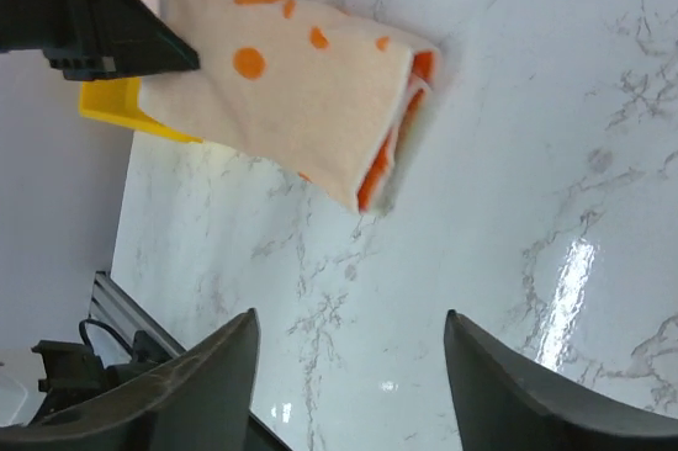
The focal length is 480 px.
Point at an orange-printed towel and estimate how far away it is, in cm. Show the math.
Position in the image: (305, 85)
Edges: (241, 151), (310, 2)
Apparent size = √((310 - 241)² + (151 - 2)²) = 164 px
Physical size ≈ 13.1 cm
Distance = focal length × physical size / apparent size = 480 × 13.1 / 164 = 38.3 cm
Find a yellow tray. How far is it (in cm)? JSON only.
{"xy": [107, 101], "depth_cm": 72.0}
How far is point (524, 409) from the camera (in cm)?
8.1
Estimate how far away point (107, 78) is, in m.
0.326
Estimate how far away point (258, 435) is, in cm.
45.1
